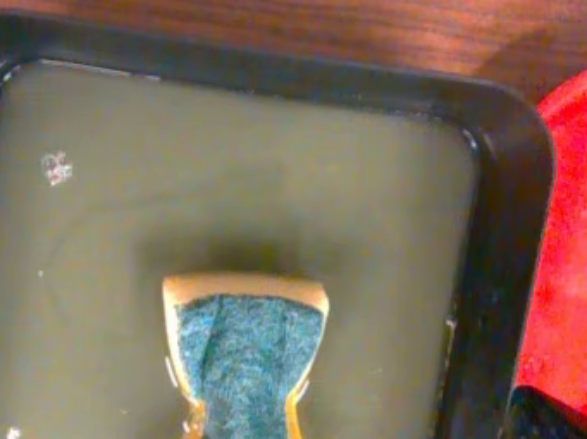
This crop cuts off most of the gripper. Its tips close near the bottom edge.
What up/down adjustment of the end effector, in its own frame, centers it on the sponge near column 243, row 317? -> down by 0.032 m
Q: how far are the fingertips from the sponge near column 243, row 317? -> roughly 0.081 m
